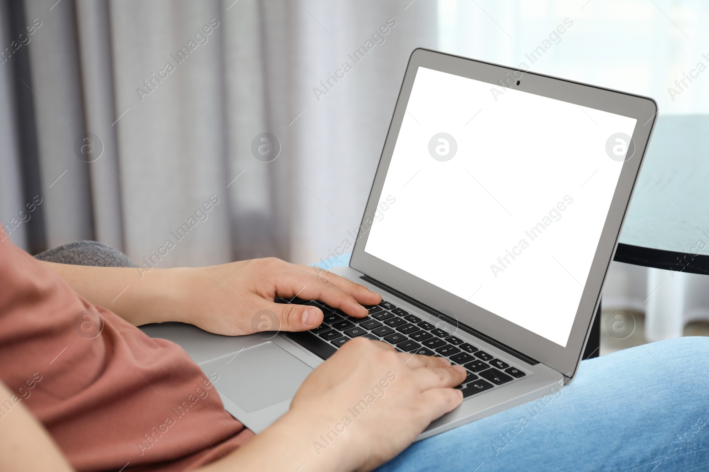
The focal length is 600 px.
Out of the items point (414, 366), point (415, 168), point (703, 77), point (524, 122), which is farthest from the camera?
point (703, 77)

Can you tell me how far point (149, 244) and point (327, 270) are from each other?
144 centimetres

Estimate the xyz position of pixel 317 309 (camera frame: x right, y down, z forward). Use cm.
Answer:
(-4, 8, 65)

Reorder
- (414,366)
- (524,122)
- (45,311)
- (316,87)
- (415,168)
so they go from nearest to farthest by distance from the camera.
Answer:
(45,311) < (414,366) < (524,122) < (415,168) < (316,87)

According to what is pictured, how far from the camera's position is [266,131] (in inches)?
76.6

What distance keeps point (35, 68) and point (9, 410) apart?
189cm

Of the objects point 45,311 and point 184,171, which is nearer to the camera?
point 45,311

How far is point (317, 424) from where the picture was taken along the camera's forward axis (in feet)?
1.46

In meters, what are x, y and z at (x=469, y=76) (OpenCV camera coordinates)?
(0.13, -0.18, 0.68)

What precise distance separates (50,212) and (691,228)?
1.91 metres

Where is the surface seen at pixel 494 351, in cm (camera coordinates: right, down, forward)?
(14, 12, 60)

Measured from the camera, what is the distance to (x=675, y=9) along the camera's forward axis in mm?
1499

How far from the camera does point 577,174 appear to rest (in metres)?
0.56

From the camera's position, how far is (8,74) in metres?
1.91

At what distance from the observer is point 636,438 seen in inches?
19.2

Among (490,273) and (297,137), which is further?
(297,137)

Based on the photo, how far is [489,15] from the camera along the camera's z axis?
5.48 feet

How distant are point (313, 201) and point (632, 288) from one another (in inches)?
40.0

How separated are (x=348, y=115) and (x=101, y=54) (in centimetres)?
81

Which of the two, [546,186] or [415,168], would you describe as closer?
[546,186]

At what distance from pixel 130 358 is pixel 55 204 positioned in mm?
1783

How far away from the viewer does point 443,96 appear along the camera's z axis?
71 centimetres

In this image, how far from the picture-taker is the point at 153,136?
1940 millimetres
